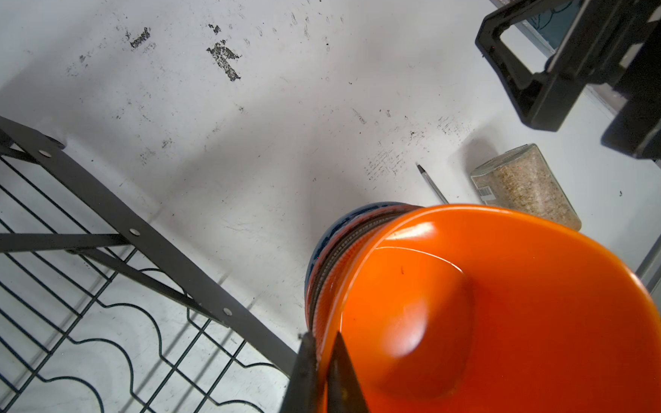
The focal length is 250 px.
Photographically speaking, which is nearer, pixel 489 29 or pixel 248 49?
pixel 489 29

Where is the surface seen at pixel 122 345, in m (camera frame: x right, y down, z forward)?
(-0.178, 0.110, 0.213)

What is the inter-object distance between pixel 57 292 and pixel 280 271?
0.190 m

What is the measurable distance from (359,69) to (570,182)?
27.0 cm

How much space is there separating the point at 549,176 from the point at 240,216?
0.298 m

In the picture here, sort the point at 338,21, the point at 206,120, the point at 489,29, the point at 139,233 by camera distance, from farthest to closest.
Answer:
the point at 338,21 > the point at 206,120 > the point at 139,233 > the point at 489,29

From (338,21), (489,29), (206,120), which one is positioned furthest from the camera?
(338,21)

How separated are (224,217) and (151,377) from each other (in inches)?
5.45

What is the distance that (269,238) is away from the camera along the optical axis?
259mm

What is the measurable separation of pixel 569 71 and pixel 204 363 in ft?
0.969

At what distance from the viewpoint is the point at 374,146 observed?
28.0 cm

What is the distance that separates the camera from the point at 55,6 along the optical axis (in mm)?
256

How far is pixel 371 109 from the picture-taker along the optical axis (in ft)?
0.930

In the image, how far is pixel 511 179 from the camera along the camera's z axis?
241 millimetres

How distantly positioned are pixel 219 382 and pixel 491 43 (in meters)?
0.305

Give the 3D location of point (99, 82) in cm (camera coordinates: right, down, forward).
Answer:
(-24.5, -12.2, 25.4)

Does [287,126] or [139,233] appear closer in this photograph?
[139,233]

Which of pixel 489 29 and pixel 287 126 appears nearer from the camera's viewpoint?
pixel 489 29

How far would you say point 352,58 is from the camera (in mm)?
286

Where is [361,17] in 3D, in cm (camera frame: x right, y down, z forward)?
(3.6, -20.7, 29.2)

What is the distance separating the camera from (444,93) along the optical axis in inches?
11.58

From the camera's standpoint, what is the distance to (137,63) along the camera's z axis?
260 mm

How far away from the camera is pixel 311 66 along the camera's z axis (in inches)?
11.04
